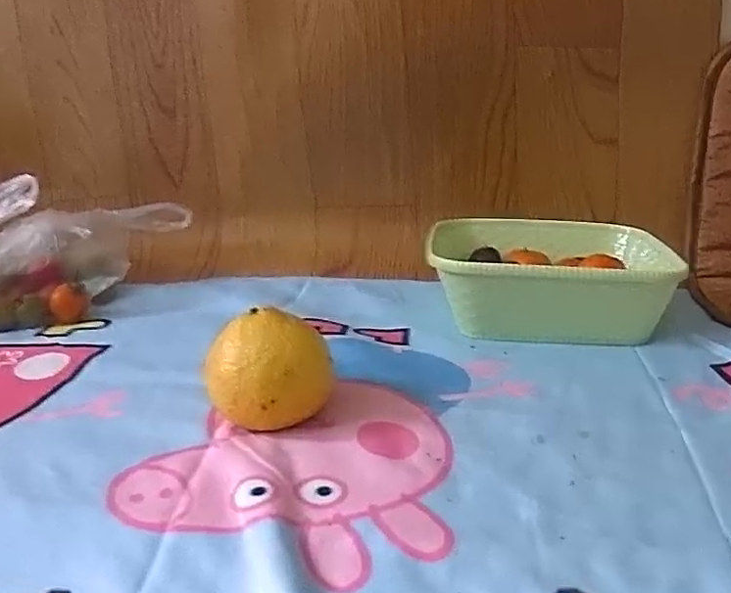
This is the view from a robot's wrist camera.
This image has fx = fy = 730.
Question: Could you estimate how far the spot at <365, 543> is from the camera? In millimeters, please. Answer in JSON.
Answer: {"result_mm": 274}

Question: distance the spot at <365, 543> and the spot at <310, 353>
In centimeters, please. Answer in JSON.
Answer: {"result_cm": 10.9}

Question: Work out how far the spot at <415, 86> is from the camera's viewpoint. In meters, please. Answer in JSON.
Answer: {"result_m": 0.591}

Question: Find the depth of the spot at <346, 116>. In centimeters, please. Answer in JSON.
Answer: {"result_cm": 61.0}

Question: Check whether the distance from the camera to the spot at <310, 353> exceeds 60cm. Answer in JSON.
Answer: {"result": false}

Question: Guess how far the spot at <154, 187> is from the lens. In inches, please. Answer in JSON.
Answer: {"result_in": 26.0}

